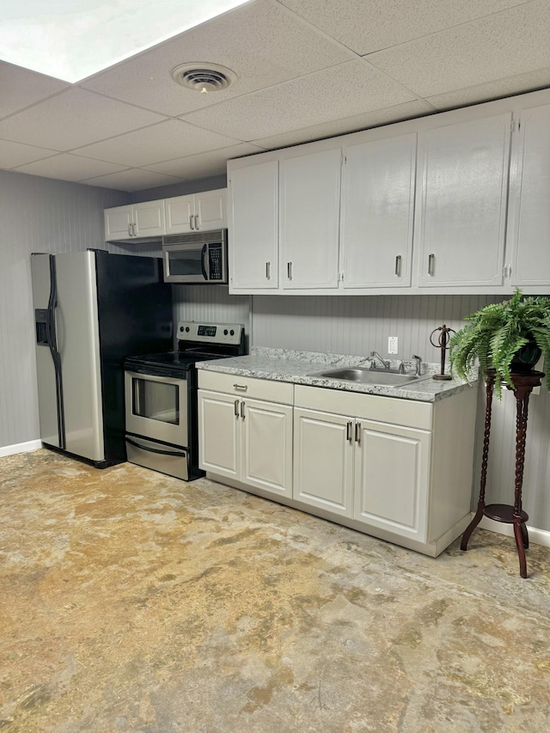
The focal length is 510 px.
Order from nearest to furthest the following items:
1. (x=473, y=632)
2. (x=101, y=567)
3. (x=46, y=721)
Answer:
1. (x=46, y=721)
2. (x=473, y=632)
3. (x=101, y=567)

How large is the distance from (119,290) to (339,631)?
300cm

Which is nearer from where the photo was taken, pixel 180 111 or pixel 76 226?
pixel 180 111

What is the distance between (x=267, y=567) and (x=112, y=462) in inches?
80.0

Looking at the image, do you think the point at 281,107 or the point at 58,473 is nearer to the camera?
the point at 281,107

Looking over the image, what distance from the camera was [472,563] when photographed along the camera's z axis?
2639 mm

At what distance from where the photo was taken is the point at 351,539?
2.90 meters

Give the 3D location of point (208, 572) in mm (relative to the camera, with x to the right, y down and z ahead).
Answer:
(-331, 1026, 2557)

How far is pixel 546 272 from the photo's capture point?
2.47 metres

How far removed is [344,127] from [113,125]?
1.33 metres

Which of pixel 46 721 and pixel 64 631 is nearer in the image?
pixel 46 721

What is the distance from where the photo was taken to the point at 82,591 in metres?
2.41

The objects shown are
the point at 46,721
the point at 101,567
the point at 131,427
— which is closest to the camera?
the point at 46,721

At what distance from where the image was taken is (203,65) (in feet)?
7.17

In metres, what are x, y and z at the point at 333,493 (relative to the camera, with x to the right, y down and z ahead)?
(0.34, 0.74, 2.98)

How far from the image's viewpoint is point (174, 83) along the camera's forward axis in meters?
2.37

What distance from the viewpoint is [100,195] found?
4.76 metres

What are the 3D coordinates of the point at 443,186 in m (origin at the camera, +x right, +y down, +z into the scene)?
(0.89, -0.96, 2.74)

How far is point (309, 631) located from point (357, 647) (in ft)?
0.68

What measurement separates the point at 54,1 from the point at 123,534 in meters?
2.60

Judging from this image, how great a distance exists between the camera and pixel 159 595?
2361 mm

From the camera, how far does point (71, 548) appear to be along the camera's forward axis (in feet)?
9.20

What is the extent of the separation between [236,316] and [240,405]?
42.2 inches
